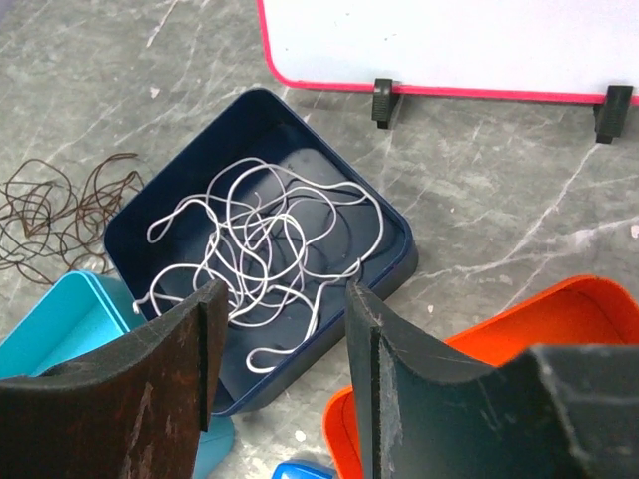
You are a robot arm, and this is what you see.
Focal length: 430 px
Question: Along the approach direction, how far is the navy tray at <258, 129> past the fingertips?
Answer: around 23.6 centimetres

Question: how far from the orange tray at <586, 311> are the gripper tips right now
Answer: around 22.5 centimetres

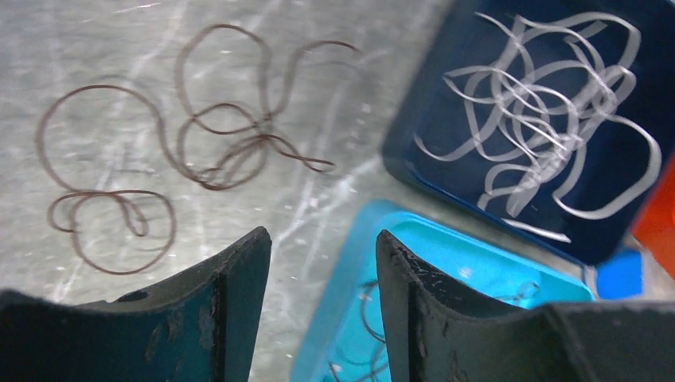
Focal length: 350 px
Question: Along the approach direction, how far is the navy tray at <606, 177> past the fingertips?
Answer: around 11.2 centimetres

